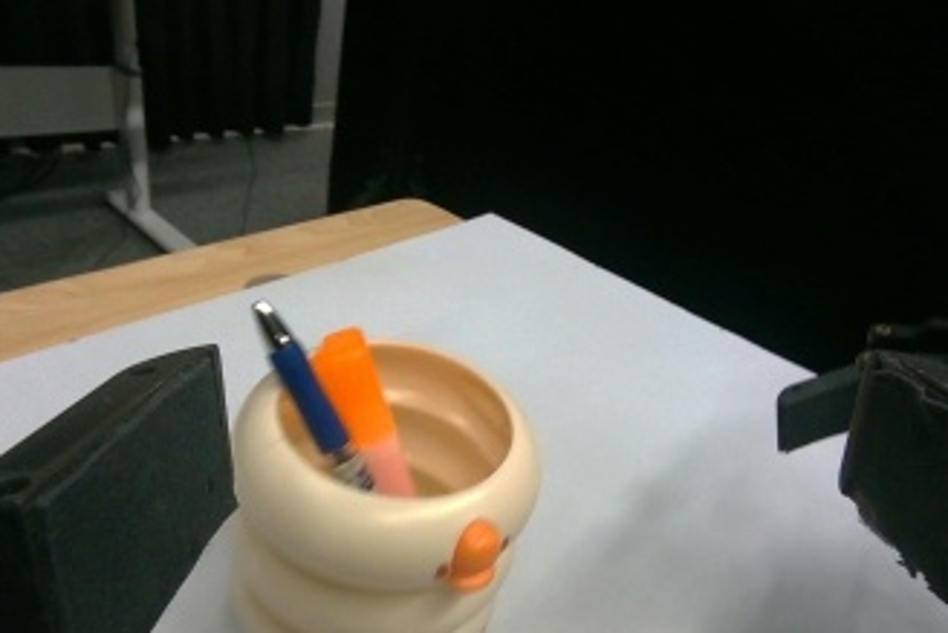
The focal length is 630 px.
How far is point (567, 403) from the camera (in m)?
0.399
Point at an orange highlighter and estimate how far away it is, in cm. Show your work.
Pixel: (342, 362)
Opposite edges: (345, 423), (388, 408)
Size in the image = √((388 - 345)² + (423 - 408)²) = 46 px
Physical size ≈ 1.6 cm
Depth = focal length · physical size / size in the image = 630 · 1.6 / 46 = 21.9 cm
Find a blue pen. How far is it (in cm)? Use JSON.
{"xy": [287, 356], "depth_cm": 19.6}
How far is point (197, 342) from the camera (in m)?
0.370
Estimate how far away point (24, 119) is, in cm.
144.4
